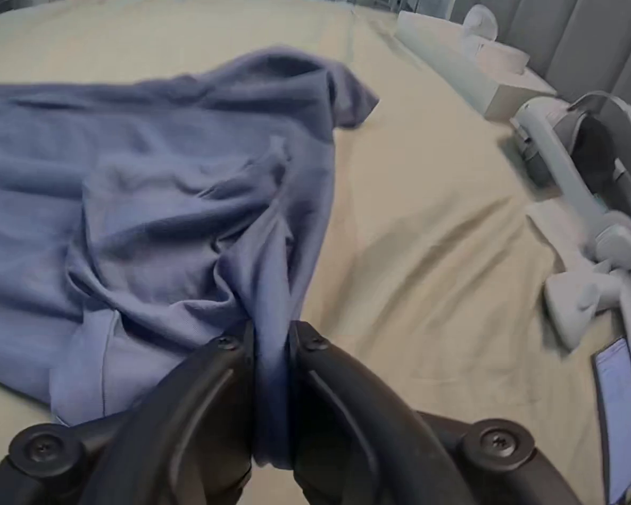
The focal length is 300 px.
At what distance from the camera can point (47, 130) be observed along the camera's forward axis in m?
0.169

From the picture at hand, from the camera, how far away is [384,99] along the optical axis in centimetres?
30.6

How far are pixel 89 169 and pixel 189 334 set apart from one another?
136 mm

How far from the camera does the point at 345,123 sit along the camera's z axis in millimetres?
253

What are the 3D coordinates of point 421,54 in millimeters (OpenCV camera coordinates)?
(195, -324, 422)

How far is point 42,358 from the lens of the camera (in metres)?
0.101

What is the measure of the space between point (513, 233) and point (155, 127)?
1.007 feet

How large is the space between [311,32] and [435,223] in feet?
1.305

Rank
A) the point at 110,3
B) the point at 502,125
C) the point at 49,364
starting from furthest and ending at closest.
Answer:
1. the point at 110,3
2. the point at 502,125
3. the point at 49,364

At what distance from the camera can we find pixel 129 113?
19.7cm

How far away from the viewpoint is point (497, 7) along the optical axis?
1.532ft

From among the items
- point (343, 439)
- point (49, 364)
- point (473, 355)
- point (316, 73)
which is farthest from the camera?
point (316, 73)

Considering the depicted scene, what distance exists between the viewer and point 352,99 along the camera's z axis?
252 mm

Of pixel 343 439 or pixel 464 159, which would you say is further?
pixel 464 159

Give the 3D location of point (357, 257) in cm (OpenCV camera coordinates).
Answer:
(2.5, 0.3, 18.3)

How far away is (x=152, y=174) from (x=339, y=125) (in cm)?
16.6

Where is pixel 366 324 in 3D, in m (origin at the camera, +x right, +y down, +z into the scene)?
(0.028, 0.039, 0.160)

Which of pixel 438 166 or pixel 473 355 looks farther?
pixel 438 166

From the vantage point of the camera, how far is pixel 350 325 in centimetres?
15.8

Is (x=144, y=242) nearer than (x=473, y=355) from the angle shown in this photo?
Yes

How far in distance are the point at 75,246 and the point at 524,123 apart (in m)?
0.450

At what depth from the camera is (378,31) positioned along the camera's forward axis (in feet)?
1.619

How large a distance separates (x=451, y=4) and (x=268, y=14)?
0.622 metres
